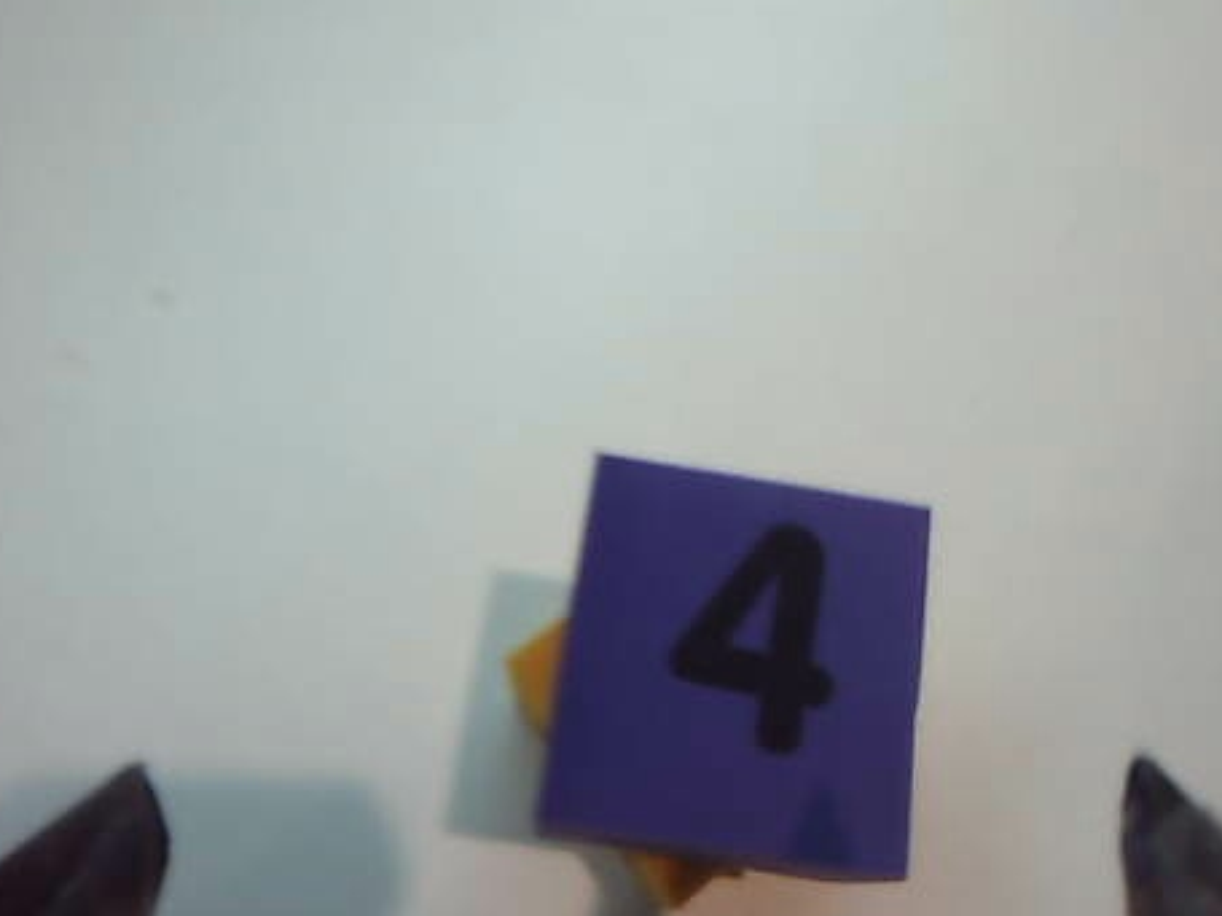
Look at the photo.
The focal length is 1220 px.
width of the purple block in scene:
49mm
